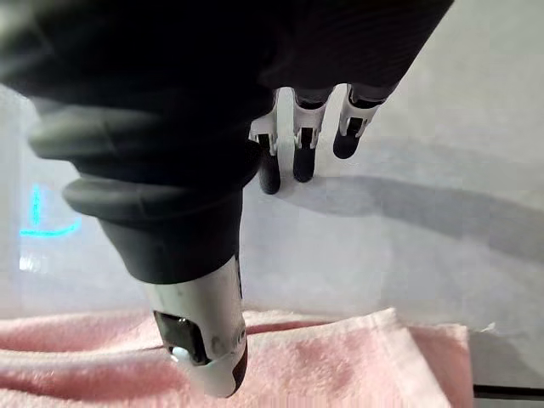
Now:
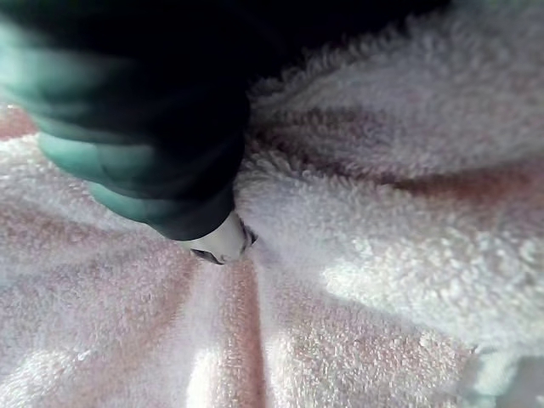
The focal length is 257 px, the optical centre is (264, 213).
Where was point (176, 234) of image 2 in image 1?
moved
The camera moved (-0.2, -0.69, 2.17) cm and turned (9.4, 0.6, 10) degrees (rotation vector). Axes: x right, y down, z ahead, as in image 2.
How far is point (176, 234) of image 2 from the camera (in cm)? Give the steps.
In image 1: it moved, so can't triangulate
Depth ≈ 7.0 cm
